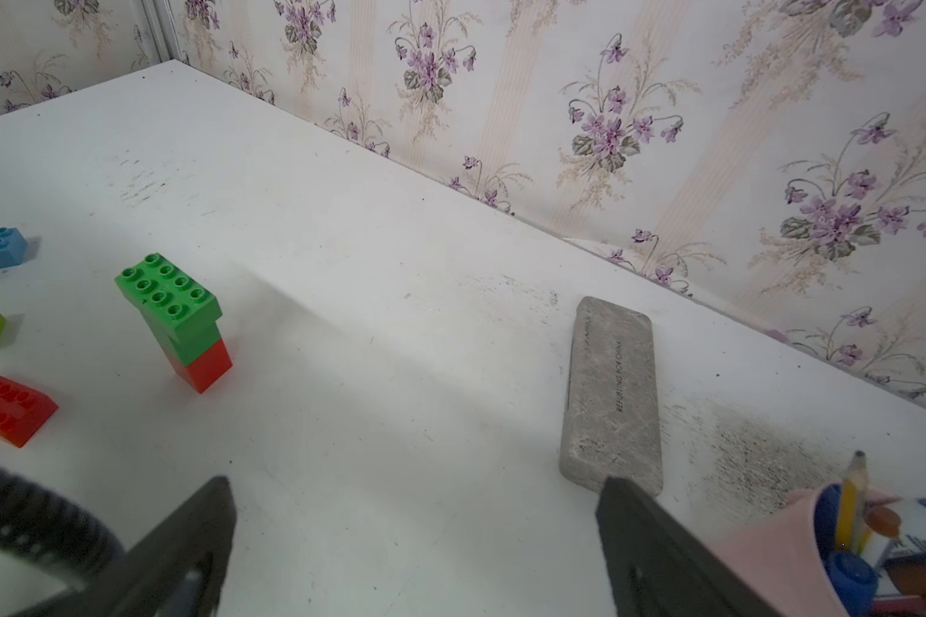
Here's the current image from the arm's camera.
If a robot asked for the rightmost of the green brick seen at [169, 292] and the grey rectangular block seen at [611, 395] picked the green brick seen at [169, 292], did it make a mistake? Yes
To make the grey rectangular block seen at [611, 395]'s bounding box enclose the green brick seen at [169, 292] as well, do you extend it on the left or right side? Left
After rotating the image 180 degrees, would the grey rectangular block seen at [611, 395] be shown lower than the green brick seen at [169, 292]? No
